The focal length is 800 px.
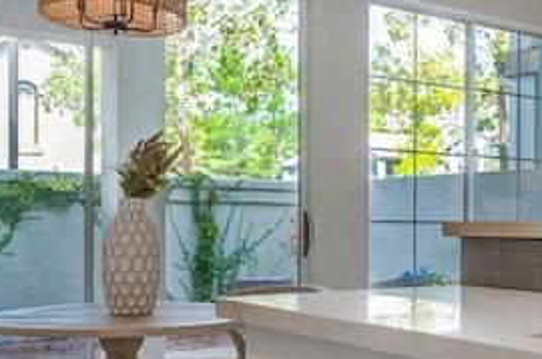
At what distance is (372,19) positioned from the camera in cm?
468

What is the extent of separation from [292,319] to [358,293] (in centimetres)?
36

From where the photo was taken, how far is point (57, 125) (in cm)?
376

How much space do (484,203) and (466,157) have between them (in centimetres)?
33

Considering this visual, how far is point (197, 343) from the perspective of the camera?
3978 millimetres

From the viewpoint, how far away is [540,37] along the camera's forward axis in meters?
5.43

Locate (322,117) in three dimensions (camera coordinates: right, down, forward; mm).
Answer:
(282, -332, 4320)

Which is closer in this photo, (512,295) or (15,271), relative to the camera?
(512,295)

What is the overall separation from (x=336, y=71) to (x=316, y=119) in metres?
0.31

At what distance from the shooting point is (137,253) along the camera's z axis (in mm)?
2552

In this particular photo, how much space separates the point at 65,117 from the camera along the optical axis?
377 cm

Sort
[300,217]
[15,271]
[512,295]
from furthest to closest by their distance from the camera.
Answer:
[300,217] → [15,271] → [512,295]

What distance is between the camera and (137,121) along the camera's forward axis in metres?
3.95

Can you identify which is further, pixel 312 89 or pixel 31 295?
pixel 312 89

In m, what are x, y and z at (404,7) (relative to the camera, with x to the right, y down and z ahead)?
(0.80, -1.03, 4.79)

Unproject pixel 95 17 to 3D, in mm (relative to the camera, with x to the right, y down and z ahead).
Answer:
(-547, -511, 2668)

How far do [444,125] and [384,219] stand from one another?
0.80 metres

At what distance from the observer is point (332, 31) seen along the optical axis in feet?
14.4

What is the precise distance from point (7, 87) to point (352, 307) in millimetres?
2798

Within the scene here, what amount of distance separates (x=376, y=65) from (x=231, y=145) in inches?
41.6

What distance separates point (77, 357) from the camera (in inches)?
147

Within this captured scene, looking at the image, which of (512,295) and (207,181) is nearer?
(512,295)

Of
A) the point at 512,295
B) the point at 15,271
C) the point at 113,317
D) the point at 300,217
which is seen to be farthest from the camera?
the point at 300,217
